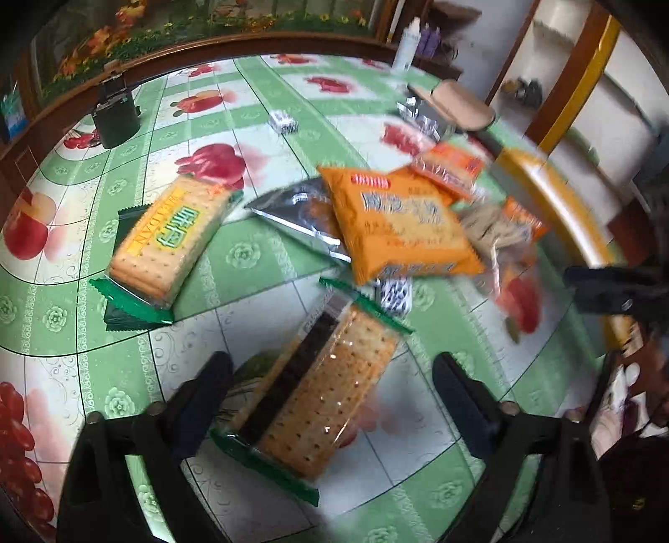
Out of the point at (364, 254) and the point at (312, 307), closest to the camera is the point at (364, 254).
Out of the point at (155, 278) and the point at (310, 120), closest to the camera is the point at (155, 278).
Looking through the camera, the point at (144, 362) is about 4.4in away.
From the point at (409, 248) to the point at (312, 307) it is 2.5in.
